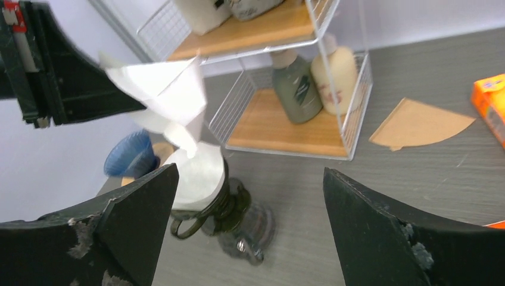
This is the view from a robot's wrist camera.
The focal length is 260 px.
**Is the brown paper filter at (420, 124) still farther away than 400 mm along the line the tool tip is pointing? Write 1 for yes and 0 for no.**
0

**Please report the distance between the fingertips and the round wooden coaster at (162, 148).**
The round wooden coaster is 377 mm away.

**In the direction the gripper is pointing, how far off is the orange sponge box at (488, 95)?**
Roughly 218 mm ahead of the tips.

**Side offset from my fingertips to the orange sponge box at (488, 95)?**
355 mm right, roughly.

